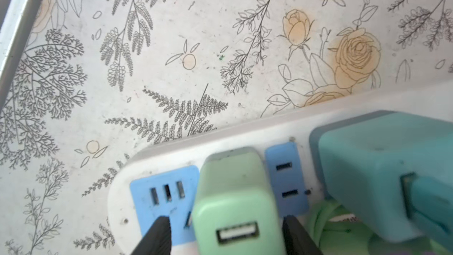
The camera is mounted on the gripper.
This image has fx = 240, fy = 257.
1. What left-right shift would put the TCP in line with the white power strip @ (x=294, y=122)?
Around 3 centimetres to the right.
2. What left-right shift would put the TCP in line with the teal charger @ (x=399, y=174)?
Around 5 centimetres to the right.
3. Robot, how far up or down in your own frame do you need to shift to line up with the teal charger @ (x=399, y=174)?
Around 4 centimetres up, I think.
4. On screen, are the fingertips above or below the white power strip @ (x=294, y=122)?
The fingertips appear below the white power strip @ (x=294, y=122) in the picture.
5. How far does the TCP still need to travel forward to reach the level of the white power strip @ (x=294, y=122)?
The white power strip @ (x=294, y=122): 4 centimetres.
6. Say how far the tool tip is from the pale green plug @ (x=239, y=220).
approx 3 centimetres
